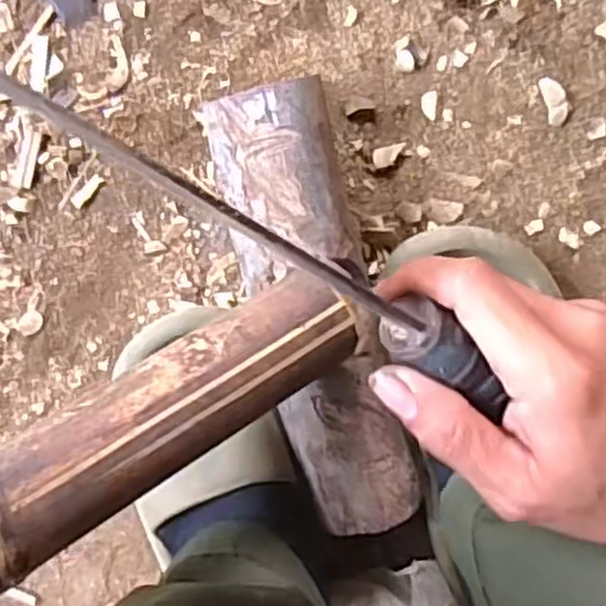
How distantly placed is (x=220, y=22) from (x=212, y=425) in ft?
0.81

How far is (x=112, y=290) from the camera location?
49.9cm

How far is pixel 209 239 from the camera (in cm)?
49.5

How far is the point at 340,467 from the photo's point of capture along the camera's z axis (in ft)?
1.55

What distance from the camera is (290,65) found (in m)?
0.47

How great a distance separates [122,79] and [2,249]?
0.14m

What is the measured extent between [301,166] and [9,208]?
0.649 ft

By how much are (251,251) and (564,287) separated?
206 millimetres

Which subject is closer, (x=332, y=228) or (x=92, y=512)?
(x=92, y=512)

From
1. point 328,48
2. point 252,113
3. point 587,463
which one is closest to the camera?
point 587,463

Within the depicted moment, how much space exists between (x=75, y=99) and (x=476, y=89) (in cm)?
25.0

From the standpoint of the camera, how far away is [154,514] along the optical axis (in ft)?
1.63

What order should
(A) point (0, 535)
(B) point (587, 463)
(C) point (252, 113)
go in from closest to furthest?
(B) point (587, 463)
(A) point (0, 535)
(C) point (252, 113)

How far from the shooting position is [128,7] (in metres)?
0.46

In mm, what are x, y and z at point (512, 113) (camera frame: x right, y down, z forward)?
(128, -118, 483)

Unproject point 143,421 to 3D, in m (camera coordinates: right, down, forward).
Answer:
(-0.073, 0.053, 0.350)

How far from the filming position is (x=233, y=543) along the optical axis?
1.448 feet

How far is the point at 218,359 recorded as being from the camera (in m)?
0.37

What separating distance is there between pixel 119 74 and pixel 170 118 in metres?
0.04

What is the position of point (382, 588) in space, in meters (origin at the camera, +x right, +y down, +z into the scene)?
(0.049, 0.181, 0.528)

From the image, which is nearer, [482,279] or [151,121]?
[482,279]

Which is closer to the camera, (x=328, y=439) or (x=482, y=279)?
(x=482, y=279)

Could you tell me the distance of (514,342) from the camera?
0.27 metres
